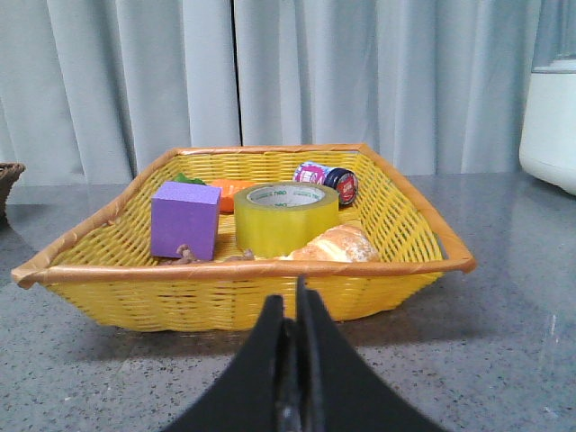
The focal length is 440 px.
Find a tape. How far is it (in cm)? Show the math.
Position in the image: (285, 216)
Opposite edges: (235, 223), (338, 215)
Apparent size = √((338 - 235)² + (223 - 215)²) = 103 px
Real size ≈ 10.3 cm
Depth = focal length · real size / apparent size = 440 · 10.3 / 103 = 44.0 cm
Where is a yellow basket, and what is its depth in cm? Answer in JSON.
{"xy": [108, 256], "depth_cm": 37.0}
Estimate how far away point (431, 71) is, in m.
0.714
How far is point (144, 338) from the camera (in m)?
0.320
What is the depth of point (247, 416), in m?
0.064
